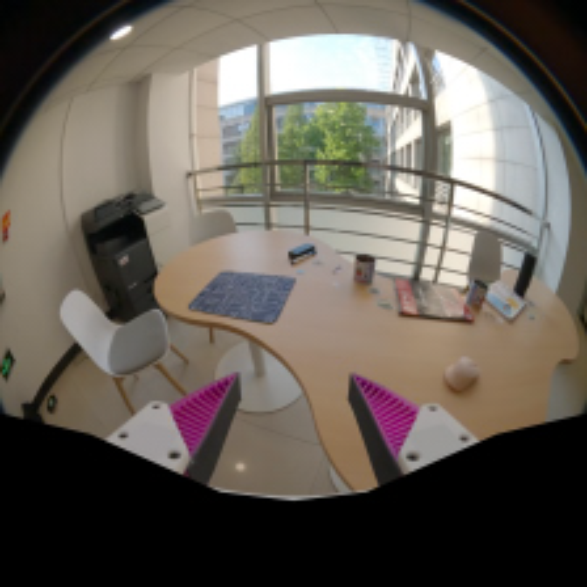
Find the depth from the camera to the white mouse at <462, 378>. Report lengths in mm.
Roughly 375 mm.

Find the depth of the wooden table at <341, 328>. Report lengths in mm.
Roughly 590 mm.

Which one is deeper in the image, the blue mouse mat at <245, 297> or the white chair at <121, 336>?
The white chair.

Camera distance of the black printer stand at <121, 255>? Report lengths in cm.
Roughly 126.1 cm.

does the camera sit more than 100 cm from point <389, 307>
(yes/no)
No.

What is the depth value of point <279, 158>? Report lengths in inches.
Roughly 76.8 in.

